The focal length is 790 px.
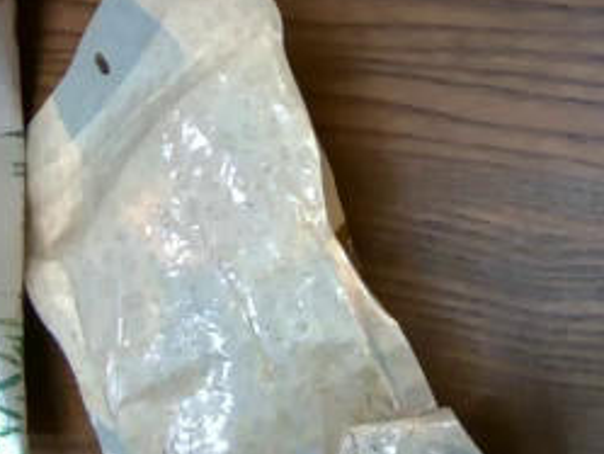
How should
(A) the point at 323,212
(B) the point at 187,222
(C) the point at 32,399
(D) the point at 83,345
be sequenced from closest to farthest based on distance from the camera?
1. (A) the point at 323,212
2. (B) the point at 187,222
3. (D) the point at 83,345
4. (C) the point at 32,399

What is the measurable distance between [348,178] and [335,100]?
26 millimetres

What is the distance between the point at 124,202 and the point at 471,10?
0.12 metres

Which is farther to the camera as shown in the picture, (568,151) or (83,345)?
(83,345)

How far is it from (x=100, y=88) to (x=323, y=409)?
13.9 centimetres

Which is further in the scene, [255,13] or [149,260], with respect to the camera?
[149,260]

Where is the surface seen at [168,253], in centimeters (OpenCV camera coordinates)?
(-4.1, 0.9, 24.7)

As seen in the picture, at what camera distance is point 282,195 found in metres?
0.23

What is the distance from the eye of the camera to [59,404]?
306 millimetres

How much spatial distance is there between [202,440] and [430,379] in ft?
0.24

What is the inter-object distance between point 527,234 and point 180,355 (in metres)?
0.11

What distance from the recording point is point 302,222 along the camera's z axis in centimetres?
22.7

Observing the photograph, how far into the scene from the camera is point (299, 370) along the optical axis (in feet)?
0.73

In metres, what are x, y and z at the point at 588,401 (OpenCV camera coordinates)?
(0.083, 0.051, 0.222)

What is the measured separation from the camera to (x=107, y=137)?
0.914 ft

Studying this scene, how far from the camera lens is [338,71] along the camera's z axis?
26.1 cm

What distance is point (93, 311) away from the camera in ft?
0.86

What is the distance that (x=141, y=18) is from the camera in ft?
0.83

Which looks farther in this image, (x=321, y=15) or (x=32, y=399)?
(x=32, y=399)

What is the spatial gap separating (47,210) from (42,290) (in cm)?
3.0

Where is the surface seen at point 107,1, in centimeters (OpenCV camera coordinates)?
(-6.2, -7.2, 26.2)

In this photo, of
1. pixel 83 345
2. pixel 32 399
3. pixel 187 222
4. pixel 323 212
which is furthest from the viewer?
pixel 32 399

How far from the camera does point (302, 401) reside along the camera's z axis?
22.1 centimetres
